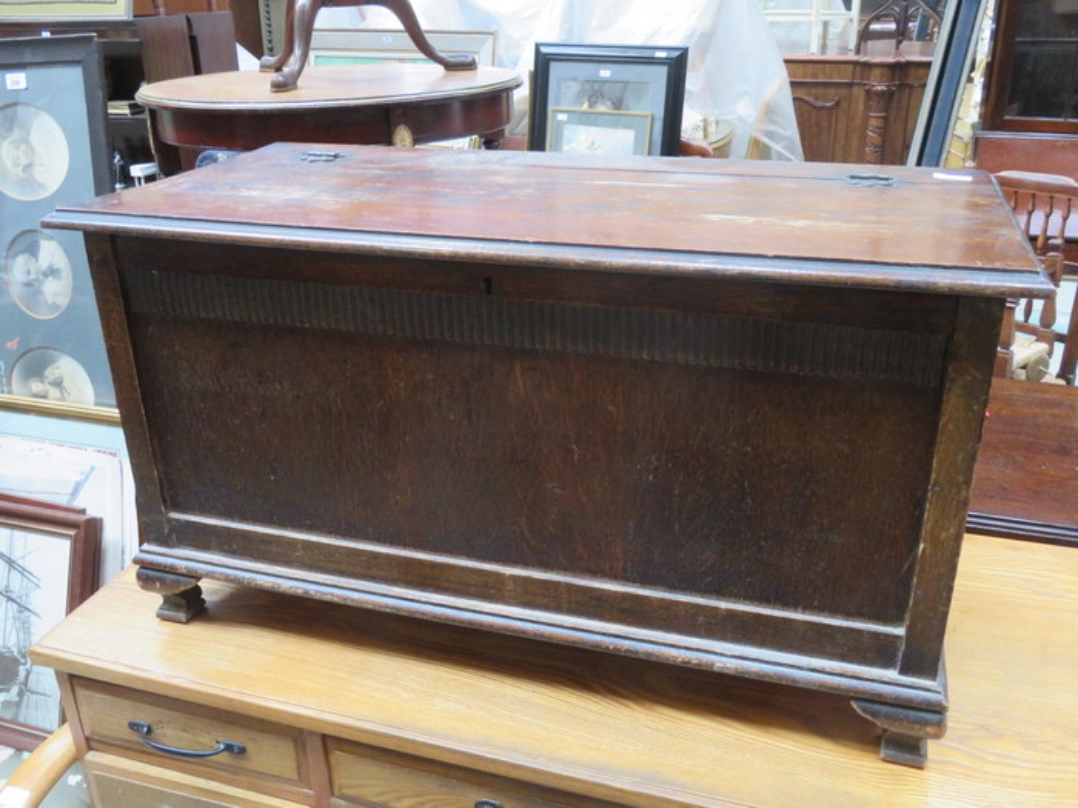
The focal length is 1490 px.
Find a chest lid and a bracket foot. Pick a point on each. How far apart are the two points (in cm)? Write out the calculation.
Chest lid: at (601, 213), depth ≈ 144.2 cm
Bracket foot: at (904, 730), depth ≈ 140.8 cm
Difference in the image plane ≈ 57.2 cm
Depth difference = 144.2 - 140.8 = 3.4 cm
Total distance = sqrt(difference in the image plane^2 + depth difference^2) = sqrt(57.2^2 + 3.4^2) = 57.3 cm
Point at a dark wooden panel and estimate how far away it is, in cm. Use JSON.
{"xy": [545, 433], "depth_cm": 143.0}
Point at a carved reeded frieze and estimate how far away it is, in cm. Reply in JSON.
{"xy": [547, 328], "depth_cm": 138.1}
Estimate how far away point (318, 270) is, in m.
1.429
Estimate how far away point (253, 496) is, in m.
1.574
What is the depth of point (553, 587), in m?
1.484
